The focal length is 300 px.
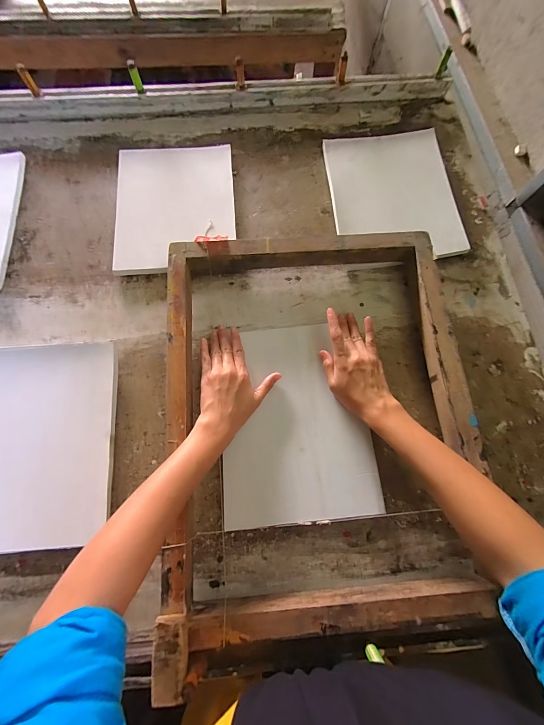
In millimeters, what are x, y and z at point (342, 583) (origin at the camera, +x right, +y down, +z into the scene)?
(88, 276, 375)

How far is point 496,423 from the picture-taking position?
437 mm

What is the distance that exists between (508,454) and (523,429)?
45 millimetres

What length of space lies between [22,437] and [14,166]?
497mm

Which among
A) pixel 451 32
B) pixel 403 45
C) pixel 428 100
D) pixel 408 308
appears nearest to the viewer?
pixel 408 308

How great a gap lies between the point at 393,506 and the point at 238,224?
503 millimetres

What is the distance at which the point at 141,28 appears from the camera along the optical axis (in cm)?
76.4

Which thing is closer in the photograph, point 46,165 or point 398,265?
point 398,265

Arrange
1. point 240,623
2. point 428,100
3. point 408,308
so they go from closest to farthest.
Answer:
point 240,623
point 408,308
point 428,100

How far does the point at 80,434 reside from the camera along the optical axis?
1.343 feet

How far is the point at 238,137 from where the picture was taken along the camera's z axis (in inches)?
22.93

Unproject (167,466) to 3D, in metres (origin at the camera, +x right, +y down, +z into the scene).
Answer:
(-0.112, 0.112, 0.322)

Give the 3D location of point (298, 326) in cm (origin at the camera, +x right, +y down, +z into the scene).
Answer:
(4.2, -5.6, 46.8)

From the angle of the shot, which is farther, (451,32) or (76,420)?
(451,32)

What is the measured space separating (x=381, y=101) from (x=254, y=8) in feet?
1.501

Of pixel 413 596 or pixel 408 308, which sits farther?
pixel 408 308

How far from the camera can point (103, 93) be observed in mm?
564

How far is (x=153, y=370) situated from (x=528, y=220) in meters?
0.964

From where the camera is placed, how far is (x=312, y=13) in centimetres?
75.8

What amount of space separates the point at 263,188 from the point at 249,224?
0.081m

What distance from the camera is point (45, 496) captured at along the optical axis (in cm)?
38.7

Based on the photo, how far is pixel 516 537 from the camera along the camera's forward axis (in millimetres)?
268

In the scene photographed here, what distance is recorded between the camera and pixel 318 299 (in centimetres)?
49.1
